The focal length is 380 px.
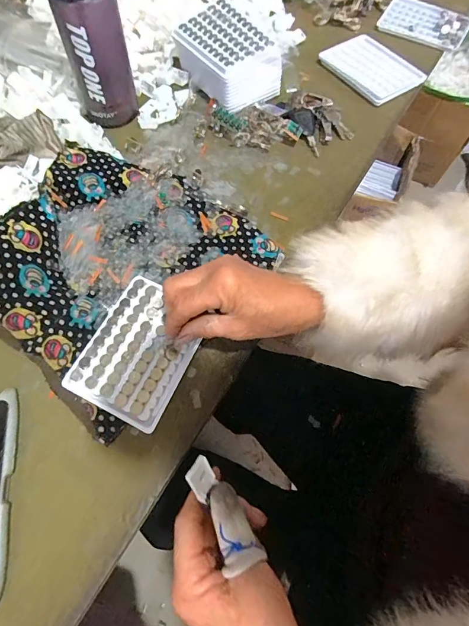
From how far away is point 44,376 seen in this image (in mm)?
355

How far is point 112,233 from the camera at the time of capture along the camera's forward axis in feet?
1.384

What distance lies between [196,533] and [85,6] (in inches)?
20.10

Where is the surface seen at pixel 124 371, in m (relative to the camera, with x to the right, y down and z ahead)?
(-0.103, 0.053, 0.341)

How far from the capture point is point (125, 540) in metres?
0.304

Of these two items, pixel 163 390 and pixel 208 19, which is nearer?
pixel 163 390

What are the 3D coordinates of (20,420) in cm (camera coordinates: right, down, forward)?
(-19.8, 9.9, 33.9)

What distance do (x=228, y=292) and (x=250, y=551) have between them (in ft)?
0.572

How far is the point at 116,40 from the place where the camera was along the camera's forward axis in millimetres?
424

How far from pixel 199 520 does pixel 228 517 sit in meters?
0.027

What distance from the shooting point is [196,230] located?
0.426 m

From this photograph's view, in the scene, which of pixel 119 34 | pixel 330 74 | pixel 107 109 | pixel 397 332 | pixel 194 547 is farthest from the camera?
pixel 330 74

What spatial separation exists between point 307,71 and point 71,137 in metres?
0.356

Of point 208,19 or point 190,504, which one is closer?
point 190,504

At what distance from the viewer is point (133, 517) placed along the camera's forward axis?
312 mm

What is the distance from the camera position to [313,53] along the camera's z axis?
61.5 cm

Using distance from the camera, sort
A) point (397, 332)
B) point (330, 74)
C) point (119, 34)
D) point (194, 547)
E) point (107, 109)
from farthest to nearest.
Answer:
1. point (330, 74)
2. point (107, 109)
3. point (119, 34)
4. point (397, 332)
5. point (194, 547)

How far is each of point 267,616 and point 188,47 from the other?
594 millimetres

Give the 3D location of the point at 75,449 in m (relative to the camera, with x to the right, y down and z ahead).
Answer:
(-0.143, 0.121, 0.330)

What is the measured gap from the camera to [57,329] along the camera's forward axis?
36.1 centimetres

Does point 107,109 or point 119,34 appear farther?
point 107,109

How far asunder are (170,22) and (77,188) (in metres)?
0.302

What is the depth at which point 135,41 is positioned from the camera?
0.530 meters
